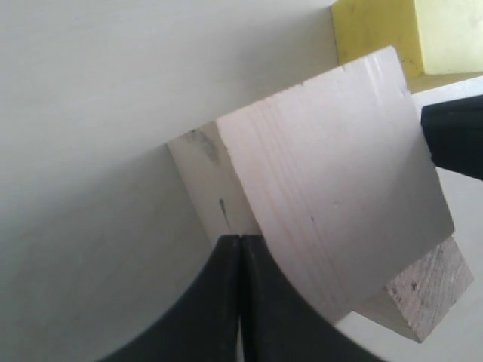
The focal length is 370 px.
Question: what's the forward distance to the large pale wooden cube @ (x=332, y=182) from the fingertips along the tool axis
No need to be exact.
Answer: The large pale wooden cube @ (x=332, y=182): 2 cm.

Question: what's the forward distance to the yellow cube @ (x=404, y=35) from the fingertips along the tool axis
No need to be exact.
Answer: The yellow cube @ (x=404, y=35): 9 cm.

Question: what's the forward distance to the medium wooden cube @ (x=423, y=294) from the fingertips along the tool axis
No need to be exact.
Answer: The medium wooden cube @ (x=423, y=294): 5 cm.

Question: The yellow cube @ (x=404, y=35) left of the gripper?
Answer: no

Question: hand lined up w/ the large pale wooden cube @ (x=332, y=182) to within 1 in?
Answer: no

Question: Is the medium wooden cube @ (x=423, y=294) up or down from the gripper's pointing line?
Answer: Move the gripper down.

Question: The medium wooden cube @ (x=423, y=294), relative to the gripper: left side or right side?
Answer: My answer: right.

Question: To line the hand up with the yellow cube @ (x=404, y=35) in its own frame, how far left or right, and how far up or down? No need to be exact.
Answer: You'd move 8 cm right and 7 cm up.

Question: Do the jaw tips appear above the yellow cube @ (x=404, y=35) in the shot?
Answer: No.

